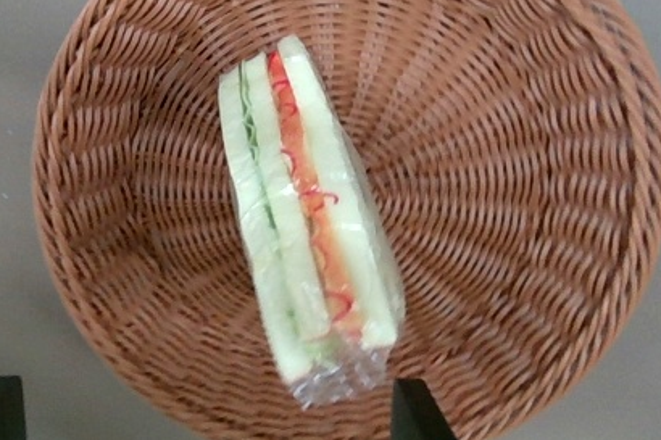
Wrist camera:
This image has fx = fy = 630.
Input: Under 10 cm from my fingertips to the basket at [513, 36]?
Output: no
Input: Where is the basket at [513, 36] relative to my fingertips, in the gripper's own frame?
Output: 5.3 in to the right / 4.0 in up / 5.9 in forward
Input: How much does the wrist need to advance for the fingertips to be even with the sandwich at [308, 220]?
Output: roughly 3.5 in
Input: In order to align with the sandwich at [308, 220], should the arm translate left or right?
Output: right
